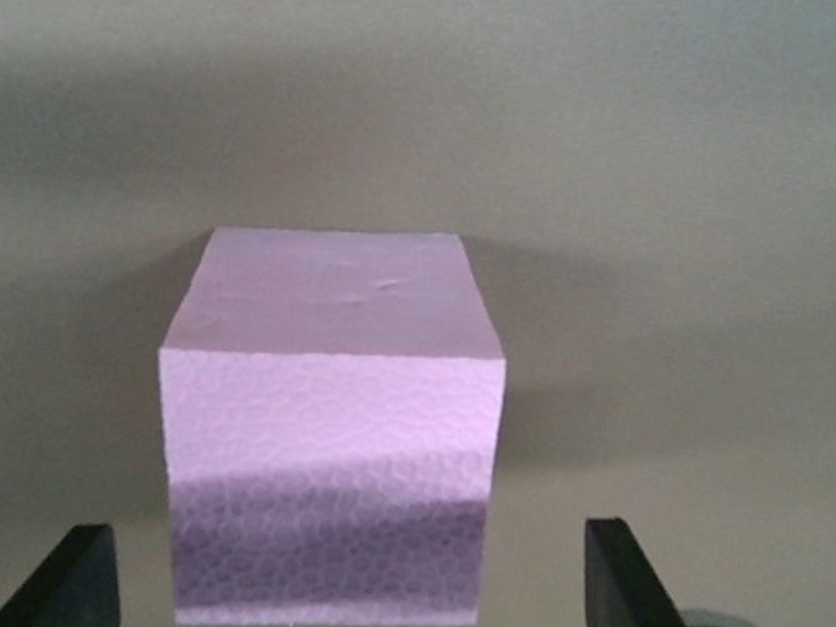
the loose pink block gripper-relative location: left by 0.2 cm, then up by 3.6 cm, then back by 2.6 cm
